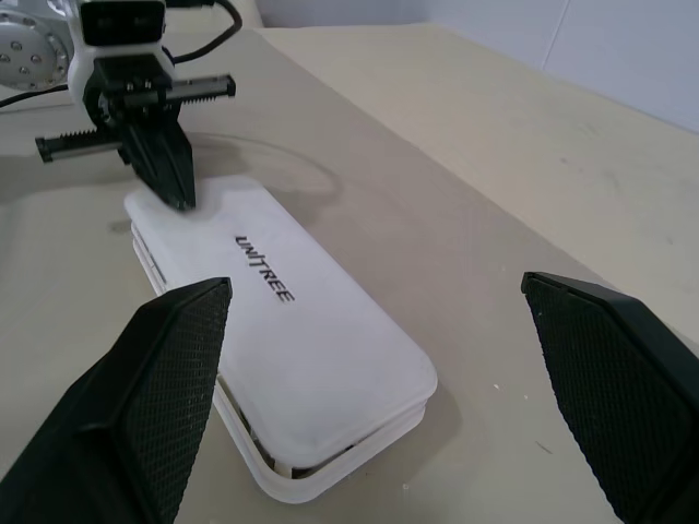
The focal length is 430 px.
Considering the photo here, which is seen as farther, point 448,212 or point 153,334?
point 448,212

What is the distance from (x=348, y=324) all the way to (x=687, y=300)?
0.24m

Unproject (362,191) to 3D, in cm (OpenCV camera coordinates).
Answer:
(1.6, -5.7, 35.8)

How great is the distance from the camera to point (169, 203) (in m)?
0.25

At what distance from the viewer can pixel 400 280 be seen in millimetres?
272

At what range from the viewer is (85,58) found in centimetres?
24.9

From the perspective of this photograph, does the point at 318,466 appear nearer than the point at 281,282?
Yes

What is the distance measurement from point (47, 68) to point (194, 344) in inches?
12.04

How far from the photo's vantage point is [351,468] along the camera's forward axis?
0.17 m

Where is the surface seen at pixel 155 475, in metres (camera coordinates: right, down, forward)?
(-0.028, 0.032, 0.063)

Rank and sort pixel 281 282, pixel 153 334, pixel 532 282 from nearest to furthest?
pixel 153 334, pixel 532 282, pixel 281 282

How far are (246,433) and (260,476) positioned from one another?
0.02 m

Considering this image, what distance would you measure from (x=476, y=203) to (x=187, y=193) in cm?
23.4

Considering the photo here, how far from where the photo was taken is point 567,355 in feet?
0.27

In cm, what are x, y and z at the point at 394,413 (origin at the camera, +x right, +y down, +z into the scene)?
(2.1, 6.1, 17.1)

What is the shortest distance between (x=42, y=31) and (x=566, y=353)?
0.34m

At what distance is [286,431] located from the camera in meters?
0.16

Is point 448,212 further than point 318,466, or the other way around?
point 448,212

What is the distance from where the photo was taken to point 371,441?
0.556ft

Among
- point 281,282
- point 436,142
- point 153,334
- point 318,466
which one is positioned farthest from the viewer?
point 436,142

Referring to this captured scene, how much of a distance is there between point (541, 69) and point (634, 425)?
807 mm

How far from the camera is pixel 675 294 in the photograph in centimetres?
29.2

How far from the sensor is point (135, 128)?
254mm
